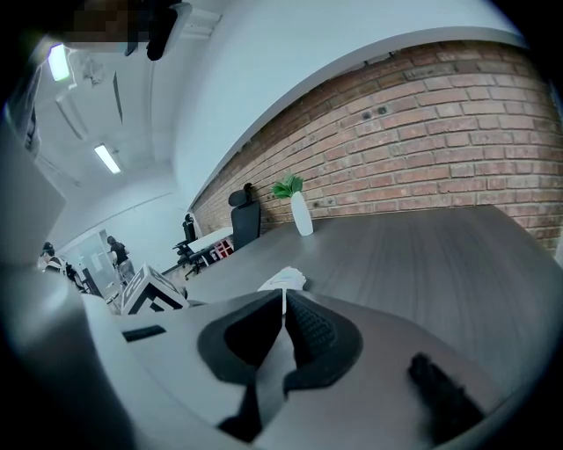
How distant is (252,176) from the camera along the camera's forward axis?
1075mm

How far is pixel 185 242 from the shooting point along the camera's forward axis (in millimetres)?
2919

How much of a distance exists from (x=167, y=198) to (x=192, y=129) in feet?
9.49

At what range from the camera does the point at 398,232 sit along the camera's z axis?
1.196 ft

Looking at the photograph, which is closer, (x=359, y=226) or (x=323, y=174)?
(x=359, y=226)

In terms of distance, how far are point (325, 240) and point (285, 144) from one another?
0.63 m

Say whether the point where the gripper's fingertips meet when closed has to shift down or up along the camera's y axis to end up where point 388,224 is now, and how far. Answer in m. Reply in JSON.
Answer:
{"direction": "up", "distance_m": 0.055}

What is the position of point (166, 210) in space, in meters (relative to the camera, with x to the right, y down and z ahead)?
(-3.410, -0.418, 3.099)

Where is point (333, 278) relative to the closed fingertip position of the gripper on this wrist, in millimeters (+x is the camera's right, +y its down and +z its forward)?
(129, 79, 201)

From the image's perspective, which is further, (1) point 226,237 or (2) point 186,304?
(1) point 226,237

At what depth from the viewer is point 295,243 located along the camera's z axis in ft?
1.90

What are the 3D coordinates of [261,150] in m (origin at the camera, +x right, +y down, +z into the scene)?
(-0.170, -0.546, 0.897)

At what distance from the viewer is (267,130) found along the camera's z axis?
78.9 centimetres

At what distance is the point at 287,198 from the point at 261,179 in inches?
11.11

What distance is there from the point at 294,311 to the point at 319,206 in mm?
735

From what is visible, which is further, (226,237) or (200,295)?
(226,237)

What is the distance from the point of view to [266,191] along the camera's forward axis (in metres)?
1.03

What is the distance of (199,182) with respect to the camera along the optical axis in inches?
66.51

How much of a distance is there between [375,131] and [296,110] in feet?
1.45

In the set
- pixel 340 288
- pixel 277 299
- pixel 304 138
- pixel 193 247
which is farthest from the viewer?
pixel 193 247

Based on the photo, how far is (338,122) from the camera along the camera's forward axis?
0.52 meters

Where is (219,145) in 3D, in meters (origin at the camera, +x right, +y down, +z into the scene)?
(-0.573, -0.700, 1.000)

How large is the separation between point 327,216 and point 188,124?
6.968 ft

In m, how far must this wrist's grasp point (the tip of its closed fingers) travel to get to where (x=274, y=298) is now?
0.01

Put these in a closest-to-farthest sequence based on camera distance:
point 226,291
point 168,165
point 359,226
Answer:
1. point 226,291
2. point 359,226
3. point 168,165

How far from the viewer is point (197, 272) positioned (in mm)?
2306

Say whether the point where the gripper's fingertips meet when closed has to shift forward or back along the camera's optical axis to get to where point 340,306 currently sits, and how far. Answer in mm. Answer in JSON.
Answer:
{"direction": "back", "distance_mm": 31}
